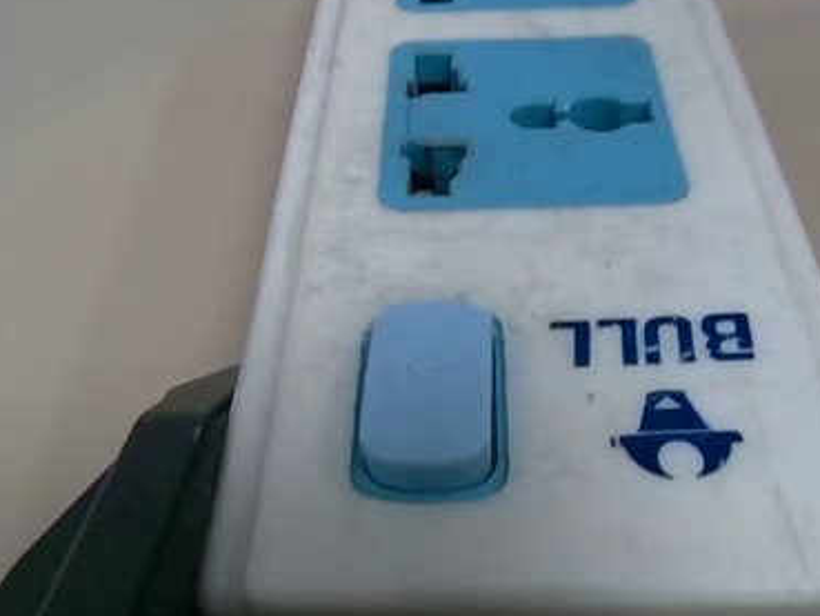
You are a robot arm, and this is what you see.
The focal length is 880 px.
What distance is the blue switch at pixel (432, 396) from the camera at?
Maybe 7.1 cm.

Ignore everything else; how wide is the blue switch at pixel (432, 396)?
About 1.1 cm.

